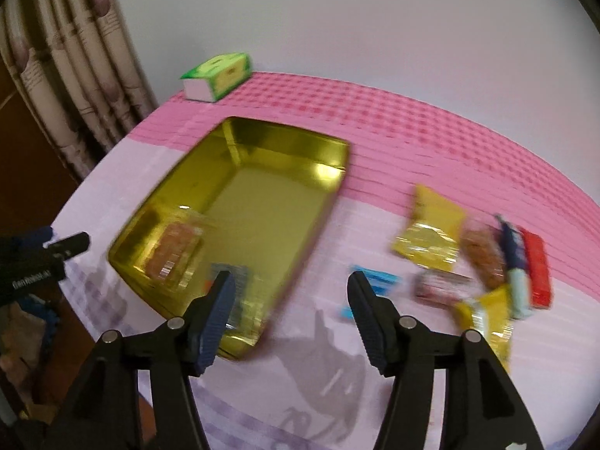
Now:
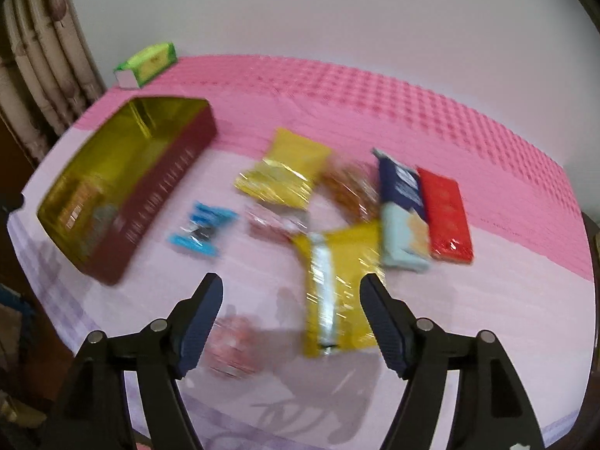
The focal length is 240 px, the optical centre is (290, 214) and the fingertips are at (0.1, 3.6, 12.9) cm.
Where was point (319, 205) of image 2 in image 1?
[462, 267]
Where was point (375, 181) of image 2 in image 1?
[499, 244]
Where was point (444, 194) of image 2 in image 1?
[536, 251]
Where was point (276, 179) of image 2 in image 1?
[429, 243]
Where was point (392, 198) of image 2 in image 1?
[515, 262]
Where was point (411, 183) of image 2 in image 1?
[522, 245]
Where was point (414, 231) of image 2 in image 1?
[527, 289]
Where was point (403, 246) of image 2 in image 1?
[524, 303]
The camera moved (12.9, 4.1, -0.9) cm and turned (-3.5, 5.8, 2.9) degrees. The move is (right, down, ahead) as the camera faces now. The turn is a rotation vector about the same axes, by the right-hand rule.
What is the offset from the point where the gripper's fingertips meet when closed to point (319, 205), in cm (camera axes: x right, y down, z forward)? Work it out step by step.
Match in image 1: (462, 267)
Lens distortion: too large to triangulate
Depth by eye ≈ 22.8 cm
Right of the camera = (x - centre x) · depth / focal length = (319 - 290) · 22.8 / 240 = 2.8 cm
Down from the camera = (y - centre y) · depth / focal length = (205 - 214) · 22.8 / 240 = -0.9 cm
From the fingertips = (right, down, depth) - fingertips = (2.8, -0.9, 22.8) - (0.1, 3.6, 12.9) = (2.7, -4.5, 9.9) cm
Is that point where the fingertips would close? no
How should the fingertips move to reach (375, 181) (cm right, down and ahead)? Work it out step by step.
Match in image 1: (499, 244)
Lens distortion: too large to triangulate
Depth by eye ≈ 21.9 cm
Right of the camera ≈ 8.2 cm
Down from the camera ≈ -3.2 cm
From the fingertips = (right, down, depth) - fingertips = (8.2, -3.2, 21.9) - (0.1, 3.6, 12.9) = (8.1, -6.8, 9.0) cm
Is that point where the fingertips would close? no
